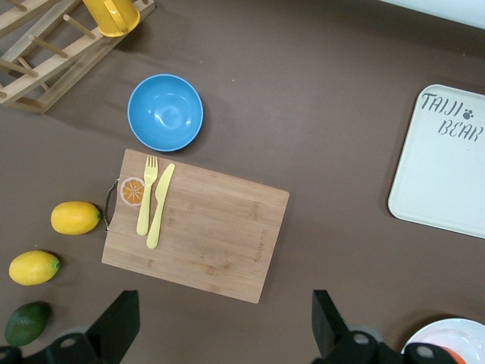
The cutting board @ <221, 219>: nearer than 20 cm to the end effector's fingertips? no
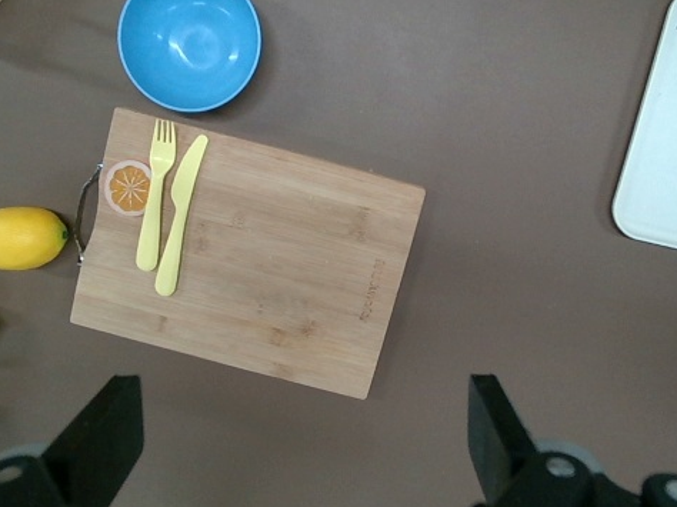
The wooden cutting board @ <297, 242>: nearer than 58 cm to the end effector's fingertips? yes
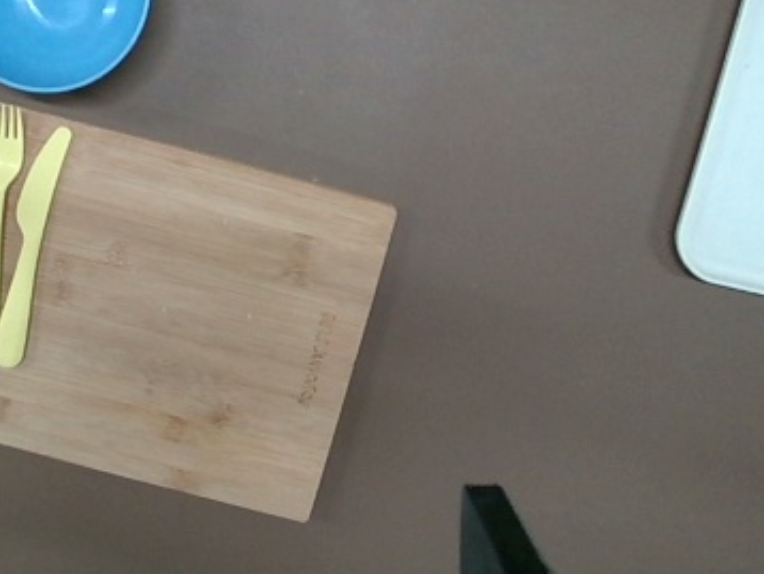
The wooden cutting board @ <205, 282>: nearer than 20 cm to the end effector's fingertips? no
